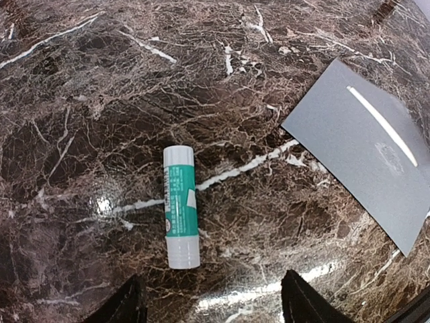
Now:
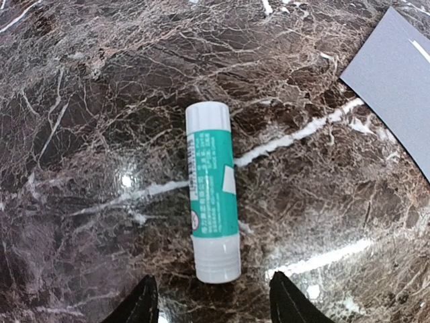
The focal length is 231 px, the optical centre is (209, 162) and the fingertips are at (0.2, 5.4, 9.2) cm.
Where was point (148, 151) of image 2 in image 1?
[136, 177]
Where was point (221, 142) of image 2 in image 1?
[186, 173]
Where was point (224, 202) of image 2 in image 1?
[187, 213]
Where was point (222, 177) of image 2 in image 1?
[187, 196]
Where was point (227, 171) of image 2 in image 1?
[190, 193]
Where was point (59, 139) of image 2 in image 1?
[66, 164]
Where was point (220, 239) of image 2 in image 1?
[185, 237]
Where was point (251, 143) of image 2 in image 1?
[209, 174]
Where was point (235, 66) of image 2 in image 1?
[200, 117]
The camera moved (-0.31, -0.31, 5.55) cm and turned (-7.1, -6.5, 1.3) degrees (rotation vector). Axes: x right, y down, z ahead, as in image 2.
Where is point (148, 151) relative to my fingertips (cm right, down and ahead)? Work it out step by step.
Same point in image 1: (136, 177)
Lens distortion: too large to triangulate
Depth by eye ~ 13.2 cm
Right of the camera = (x - centre x) * depth / focal length = (148 - 209) * 13.2 / 231 = -3.5 cm
Down from the camera = (y - centre y) * depth / focal length = (151 - 162) * 13.2 / 231 = -0.6 cm
From the fingertips = (right, down, depth) - fingertips = (-3.5, -0.6, 13.2) - (0.2, 5.4, 9.2) = (-3.7, -6.0, 4.0) cm
If I closed now, would that point be between the fingertips? no
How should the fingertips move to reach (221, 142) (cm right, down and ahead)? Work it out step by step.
Same point in image 1: (186, 173)
Lens distortion: small
With the camera's turn undone = (186, 173) rotated by (7.1, 6.5, -1.3) degrees = (212, 145)
Parallax in x = 212 - 221 = -9 px, too small to triangulate
Depth by eye ~ 11.0 cm
Right of the camera = (x - centre x) * depth / focal length = (221 - 209) * 11.0 / 231 = 0.6 cm
Down from the camera = (y - centre y) * depth / focal length = (142 - 162) * 11.0 / 231 = -1.0 cm
From the fingertips = (right, down, depth) - fingertips = (0.6, -1.0, 11.0) - (0.2, 5.4, 9.2) = (0.4, -6.4, 1.8) cm
If I closed now, would that point be between the fingertips? no
